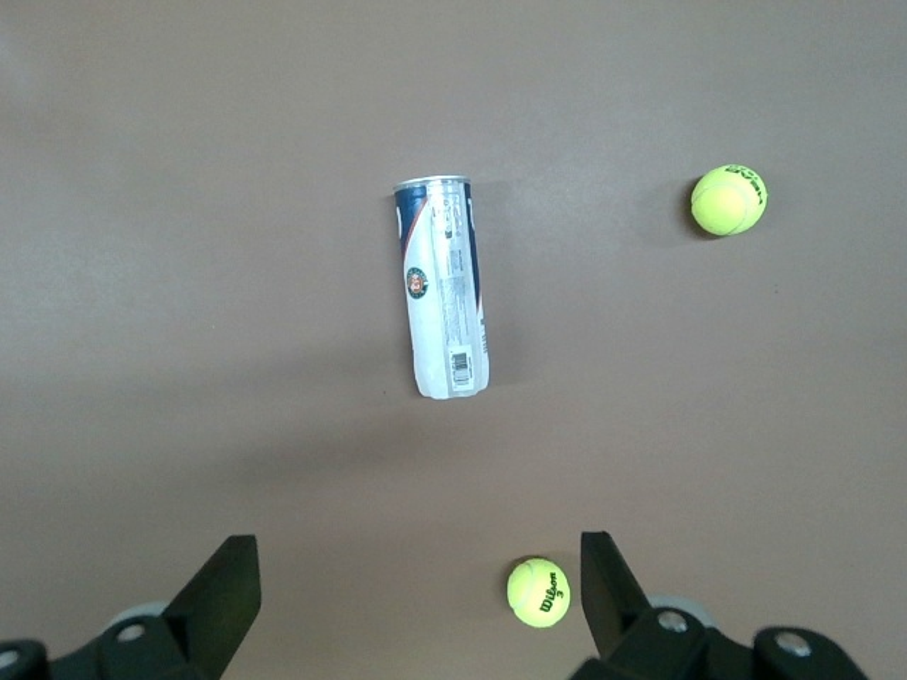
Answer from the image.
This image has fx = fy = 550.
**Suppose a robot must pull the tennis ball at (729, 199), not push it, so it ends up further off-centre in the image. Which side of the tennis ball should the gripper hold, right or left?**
right

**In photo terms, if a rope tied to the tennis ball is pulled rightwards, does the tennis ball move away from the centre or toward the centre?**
away from the centre

